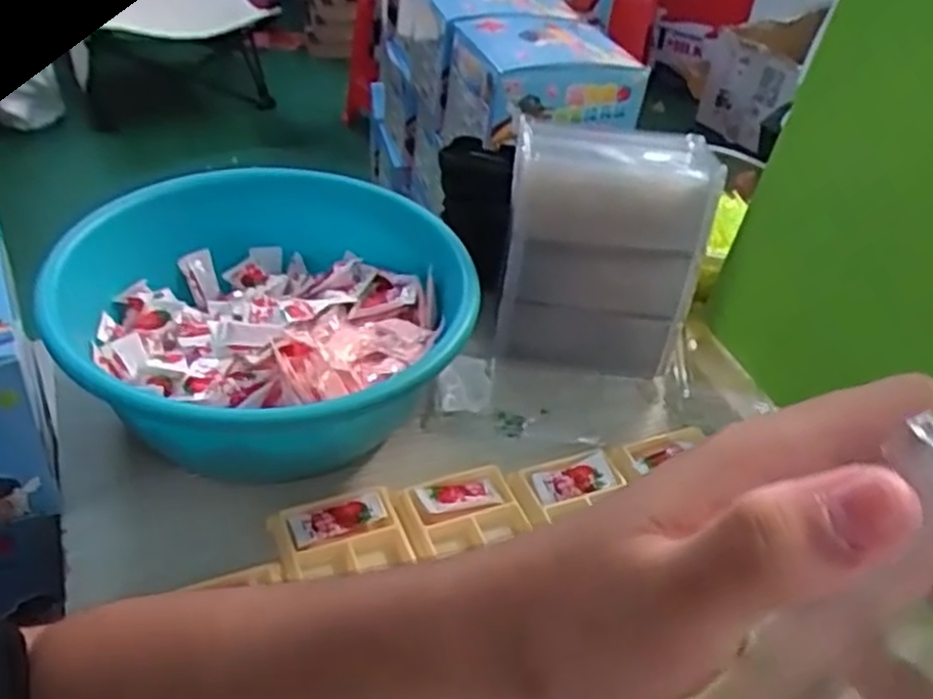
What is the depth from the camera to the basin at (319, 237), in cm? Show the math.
Edge pixels: (33, 316), (478, 316)
True span across the line of sight ≈ 31.1 cm
Apparent span = 478 - 33 = 445 px
Focal length ≈ 810 px
Distance from the camera = focal length · true span / apparent span = 810 · 31.1 / 445 = 56.6 cm
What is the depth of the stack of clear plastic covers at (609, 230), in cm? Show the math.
Edge pixels: (629, 130), (601, 372)
True span across the line of sight ≈ 18.6 cm
Apparent span = √((629 - 601)² + (372 - 130)²) = 244 px
Distance from the camera = focal length · true span / apparent span = 810 · 18.6 / 244 = 61.7 cm
